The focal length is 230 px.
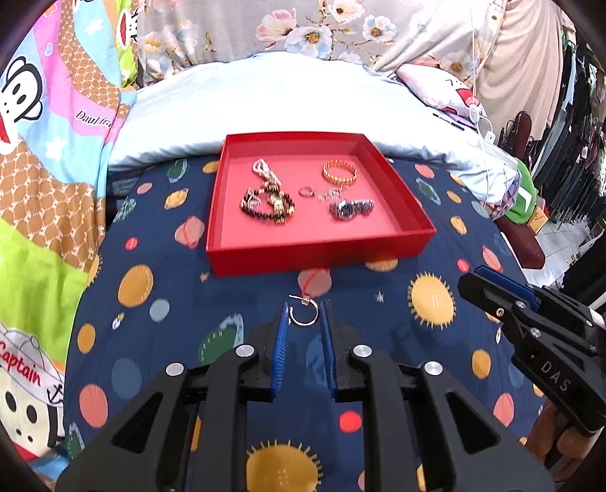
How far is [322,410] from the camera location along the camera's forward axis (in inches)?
6.34

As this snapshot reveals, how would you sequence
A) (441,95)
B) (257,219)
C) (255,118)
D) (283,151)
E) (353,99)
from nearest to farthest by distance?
1. (257,219)
2. (283,151)
3. (255,118)
4. (353,99)
5. (441,95)

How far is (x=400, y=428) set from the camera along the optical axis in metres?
0.042

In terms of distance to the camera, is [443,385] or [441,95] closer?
[443,385]

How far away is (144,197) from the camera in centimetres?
30.3

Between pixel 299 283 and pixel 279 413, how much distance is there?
0.128 metres

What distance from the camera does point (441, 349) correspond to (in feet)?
0.647

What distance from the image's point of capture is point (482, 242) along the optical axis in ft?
1.007

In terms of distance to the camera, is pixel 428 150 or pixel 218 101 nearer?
pixel 428 150

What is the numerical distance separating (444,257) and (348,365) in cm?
27.0

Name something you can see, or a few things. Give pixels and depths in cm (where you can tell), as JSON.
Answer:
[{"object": "ribbed gold metal bracelet", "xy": [340, 172]}, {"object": "matt red cardboard tray", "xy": [322, 250], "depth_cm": 22.1}, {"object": "shiny steel watch", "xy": [350, 208], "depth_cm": 29.6}]

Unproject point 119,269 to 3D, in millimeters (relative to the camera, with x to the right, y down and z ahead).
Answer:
(-226, 29, 221)

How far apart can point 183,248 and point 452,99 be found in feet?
3.623

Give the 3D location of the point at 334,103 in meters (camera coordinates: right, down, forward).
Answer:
(0.080, -0.370, 0.522)

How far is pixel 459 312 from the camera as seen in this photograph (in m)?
0.225

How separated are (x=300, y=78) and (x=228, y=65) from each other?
0.374 metres

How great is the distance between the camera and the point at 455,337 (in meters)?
0.206

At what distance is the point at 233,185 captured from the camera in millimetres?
324
